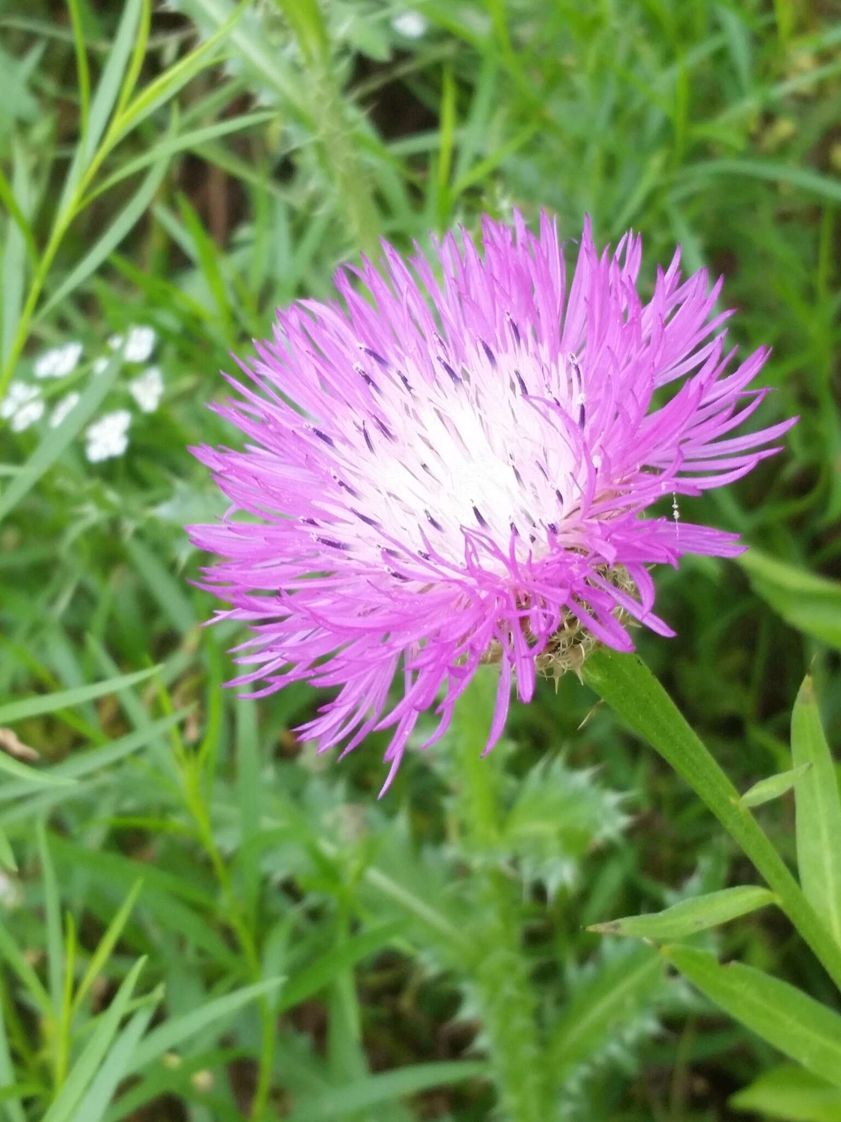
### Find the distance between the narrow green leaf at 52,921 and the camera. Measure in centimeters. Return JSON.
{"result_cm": 43}

